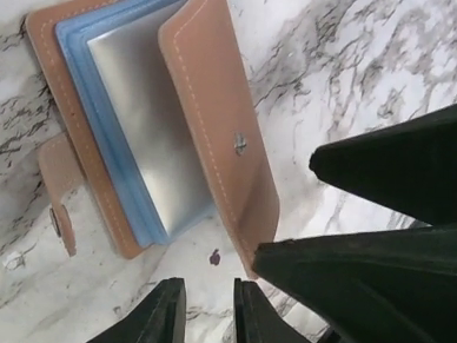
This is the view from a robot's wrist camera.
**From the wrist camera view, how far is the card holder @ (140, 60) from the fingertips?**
About 0.093 meters

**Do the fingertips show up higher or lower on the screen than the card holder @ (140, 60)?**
Lower

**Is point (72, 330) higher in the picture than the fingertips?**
No

